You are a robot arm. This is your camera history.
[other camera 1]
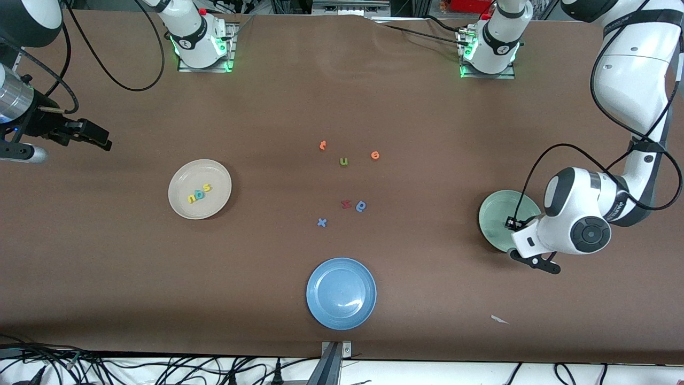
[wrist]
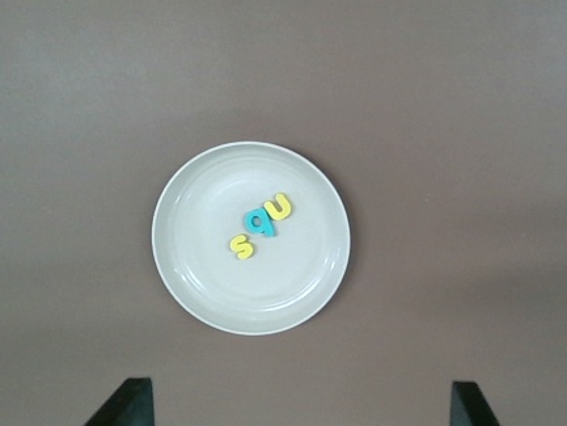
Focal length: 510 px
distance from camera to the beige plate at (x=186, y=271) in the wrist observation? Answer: 544 mm.
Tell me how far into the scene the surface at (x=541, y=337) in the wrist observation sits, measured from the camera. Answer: 519 mm.
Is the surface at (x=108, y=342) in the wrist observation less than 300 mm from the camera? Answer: No.
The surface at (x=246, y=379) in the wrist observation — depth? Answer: 570 mm.
